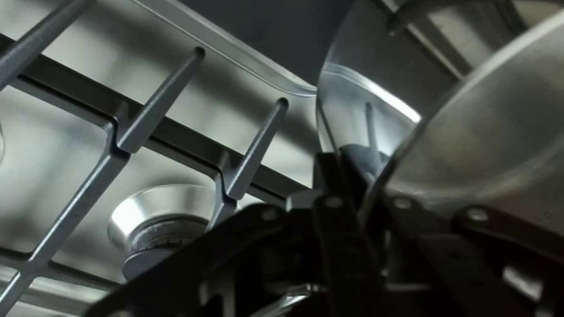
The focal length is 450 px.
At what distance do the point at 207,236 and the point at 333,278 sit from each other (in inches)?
1.36

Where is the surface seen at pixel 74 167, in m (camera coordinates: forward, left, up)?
(0.357, 0.167, -0.007)

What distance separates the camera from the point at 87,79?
24.9 cm

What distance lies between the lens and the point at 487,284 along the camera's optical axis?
91 millimetres

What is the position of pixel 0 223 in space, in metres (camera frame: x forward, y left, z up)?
(0.386, 0.247, -0.057)

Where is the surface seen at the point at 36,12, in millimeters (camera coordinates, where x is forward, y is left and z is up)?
(277, 158, 94)

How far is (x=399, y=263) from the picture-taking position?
0.372ft

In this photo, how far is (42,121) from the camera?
0.32 m

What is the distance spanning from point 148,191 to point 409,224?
31.2 cm

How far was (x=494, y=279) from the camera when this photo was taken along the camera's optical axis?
0.09 metres

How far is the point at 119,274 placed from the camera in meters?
0.45

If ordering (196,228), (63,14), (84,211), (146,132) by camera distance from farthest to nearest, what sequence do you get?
(196,228) → (84,211) → (146,132) → (63,14)

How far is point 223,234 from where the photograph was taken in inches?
4.39

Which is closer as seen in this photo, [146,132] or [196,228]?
[146,132]

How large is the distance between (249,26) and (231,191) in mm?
101

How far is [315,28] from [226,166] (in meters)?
0.10

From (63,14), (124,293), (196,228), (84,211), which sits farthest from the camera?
(196,228)

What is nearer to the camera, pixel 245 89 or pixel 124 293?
pixel 124 293

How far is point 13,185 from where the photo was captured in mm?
361

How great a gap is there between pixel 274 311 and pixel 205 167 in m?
0.18

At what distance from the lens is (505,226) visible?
0.12 metres

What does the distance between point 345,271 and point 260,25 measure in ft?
0.63

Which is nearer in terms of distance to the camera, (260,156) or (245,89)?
(260,156)
